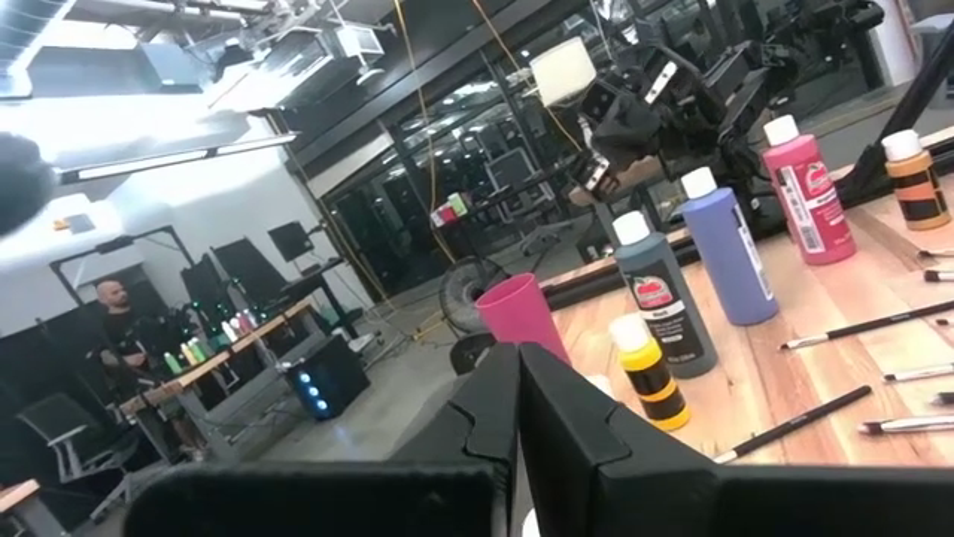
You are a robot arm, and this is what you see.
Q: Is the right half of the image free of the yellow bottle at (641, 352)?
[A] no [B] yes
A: A
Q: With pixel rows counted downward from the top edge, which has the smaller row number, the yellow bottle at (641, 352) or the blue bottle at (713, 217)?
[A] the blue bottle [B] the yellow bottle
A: A
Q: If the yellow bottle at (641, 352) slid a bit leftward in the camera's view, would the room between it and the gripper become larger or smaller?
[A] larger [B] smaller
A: B
